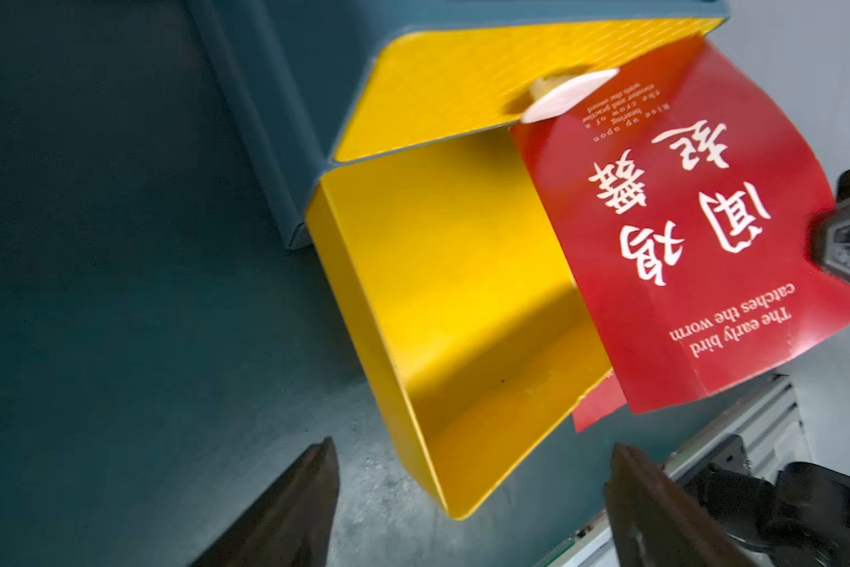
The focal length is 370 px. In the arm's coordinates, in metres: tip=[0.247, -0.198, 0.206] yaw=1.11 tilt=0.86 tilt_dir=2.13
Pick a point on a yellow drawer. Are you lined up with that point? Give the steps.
Yellow drawer: at (467, 318)
Where the gripper would land, going straight down: (330, 396)
Gap right in the image ~ 0.070 m
Gap up in the image ~ 0.048 m
Image right, in the arm's axes = (cos(yaw), sin(yaw)) = (cos(1.11), sin(1.11)) = (0.445, 0.896)
Image up, in the arm's axes = (-sin(yaw), cos(yaw)) = (-0.896, 0.445)
Move = gap right * image right + gap up * image up = 0.070 * (0.445, 0.896) + 0.048 * (-0.896, 0.445) = (-0.012, 0.084) m
Target = tip + move = (0.247, -0.198) + (-0.012, 0.084) = (0.235, -0.114) m
Distance to move = sqrt((-0.012)**2 + 0.084**2) = 0.085 m
Lined up (within 0.02 m)? 0.085 >= 0.02, so no
